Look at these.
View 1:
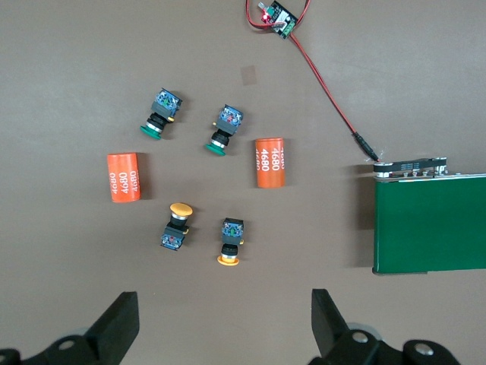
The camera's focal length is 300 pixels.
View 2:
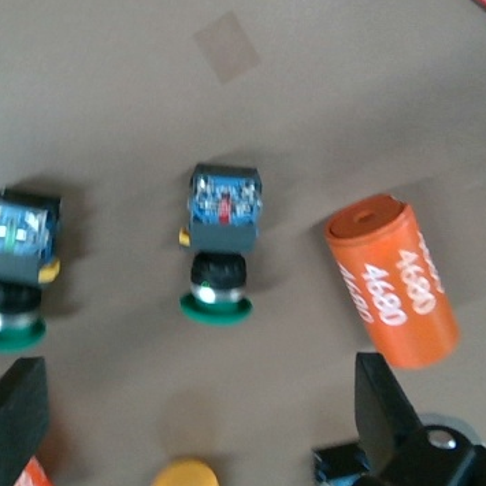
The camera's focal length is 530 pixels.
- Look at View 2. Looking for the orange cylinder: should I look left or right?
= right
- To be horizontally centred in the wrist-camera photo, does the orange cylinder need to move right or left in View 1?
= right
